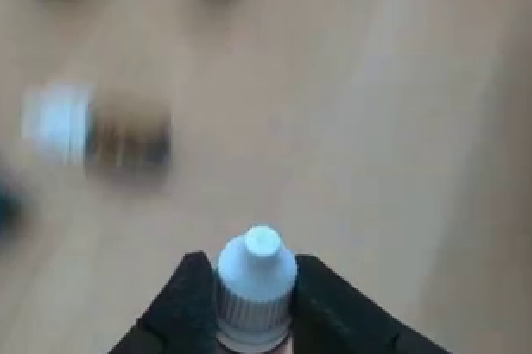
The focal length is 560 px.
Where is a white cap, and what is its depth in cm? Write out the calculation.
Position in the image: (258, 266)
Opposite edges: (218, 290), (292, 290)
Size in pixels = 292 − 218 = 74 px
Physical size ≈ 1.2 cm
Depth = focal length × physical size ÷ size in pixels = 560 × 1.2 ÷ 74 = 9.1 cm
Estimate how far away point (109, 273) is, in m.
0.175
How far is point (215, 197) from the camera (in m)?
0.181
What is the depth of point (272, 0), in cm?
20.5
